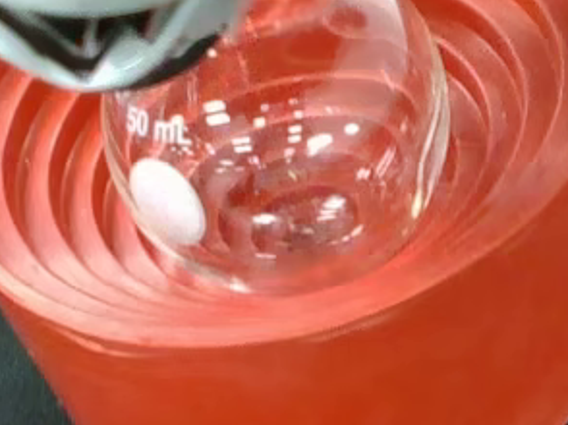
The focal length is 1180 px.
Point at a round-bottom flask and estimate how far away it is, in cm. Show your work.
Location: (281, 167)
Opposite edges: (174, 256), (411, 4)
Apparent span = sqrt((411 - 174)**2 + (256 - 4)**2) = 346 px
True span ~ 4.6 cm
Distance = focal length * true span / apparent span = 1180 * 4.6 / 346 = 15.7 cm
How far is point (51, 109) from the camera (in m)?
0.180
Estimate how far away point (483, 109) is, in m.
0.167
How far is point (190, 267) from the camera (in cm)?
16.6
